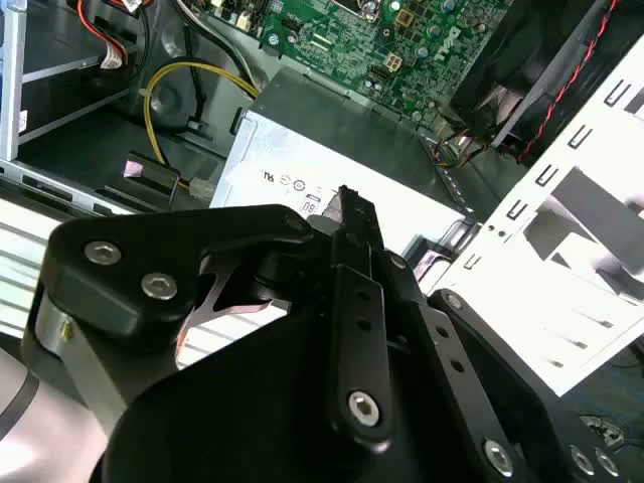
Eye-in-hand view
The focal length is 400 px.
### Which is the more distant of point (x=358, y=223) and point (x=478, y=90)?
point (x=478, y=90)

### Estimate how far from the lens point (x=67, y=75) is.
about 241 mm

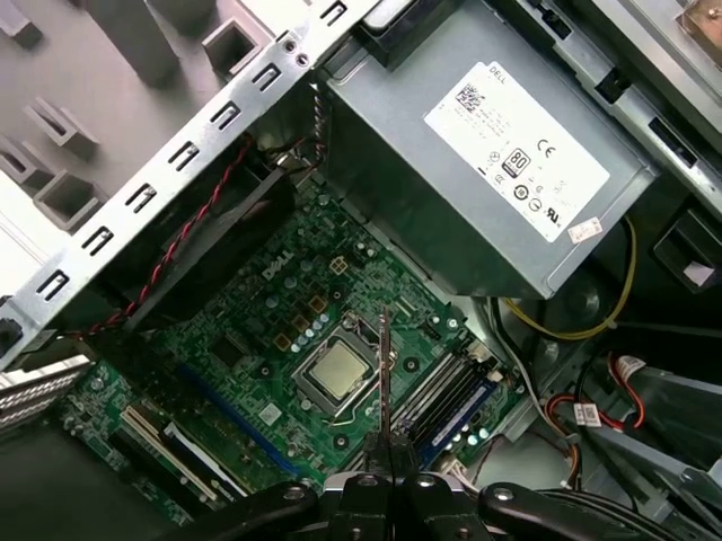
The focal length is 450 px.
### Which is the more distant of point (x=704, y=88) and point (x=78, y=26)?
point (x=78, y=26)

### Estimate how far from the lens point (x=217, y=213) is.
about 180 mm

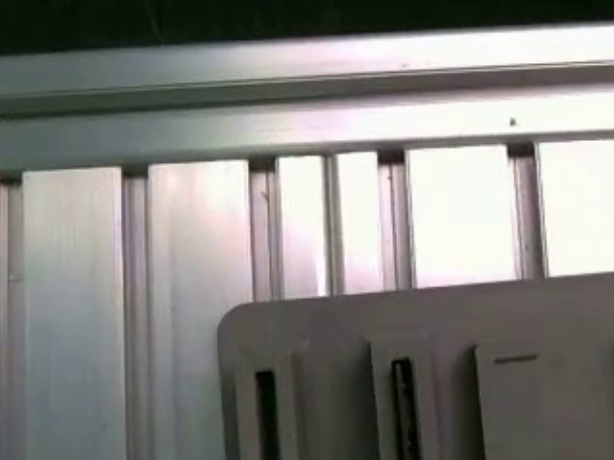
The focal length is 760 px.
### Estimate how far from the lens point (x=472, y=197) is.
about 229 mm

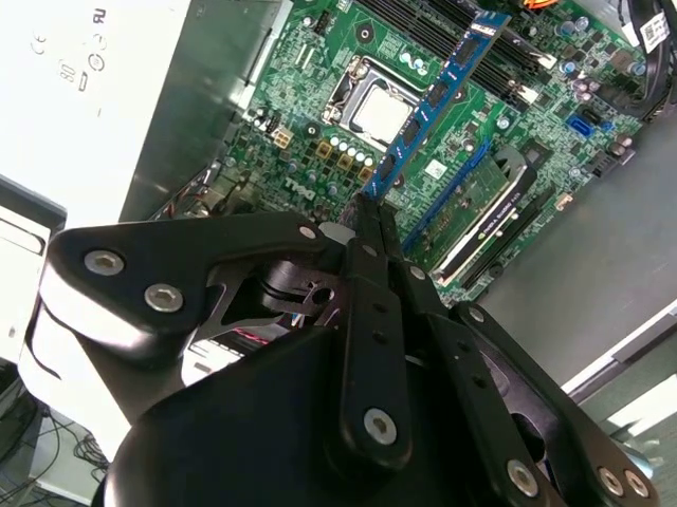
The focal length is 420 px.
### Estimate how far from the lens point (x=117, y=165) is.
about 186 mm

